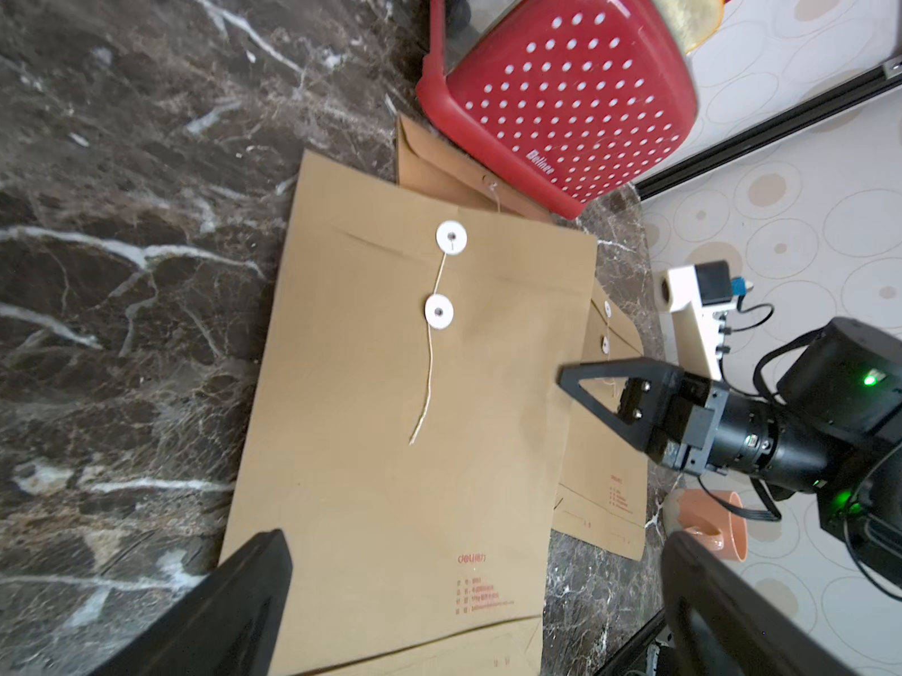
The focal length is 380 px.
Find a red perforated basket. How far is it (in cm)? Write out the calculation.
Pixel: (567, 102)
Edges: (424, 109), (696, 109)
Apparent size = 696 − 424 = 272 px
Physical size ≈ 26.8 cm
Distance from the camera = focal length × physical size / apparent size = 380 × 26.8 / 272 = 37.4 cm
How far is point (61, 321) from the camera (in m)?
0.172
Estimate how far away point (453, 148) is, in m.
0.385
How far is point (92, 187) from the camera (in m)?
0.188
